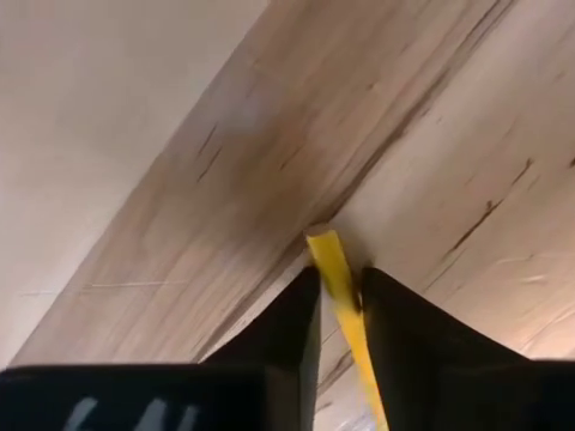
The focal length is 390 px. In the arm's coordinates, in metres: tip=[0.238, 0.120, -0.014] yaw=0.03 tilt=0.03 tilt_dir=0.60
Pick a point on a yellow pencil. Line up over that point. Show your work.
Yellow pencil: at (333, 269)
Going straight down, the gripper lands at: (348, 281)
Gap right in the image ≈ -0.005 m
Gap up in the image ≈ 0.006 m
Image right, in the arm's axes = (cos(yaw), sin(yaw)) = (cos(0.03), sin(0.03)) = (1.000, 0.030)
Image up, in the arm's axes = (-sin(yaw), cos(yaw)) = (-0.030, 1.000)
Move = gap right × image right + gap up × image up = -0.005 × (1.000, 0.030) + 0.006 × (-0.030, 1.000) = (-0.005, 0.006) m
Target = tip + move = (0.238, 0.120) + (-0.005, 0.006) = (0.233, 0.126) m
Length of the move = √((-0.005)² + 0.006²) = 0.008 m
Lined up to begin with (within 0.02 m)? 0.008 < 0.02, so yes
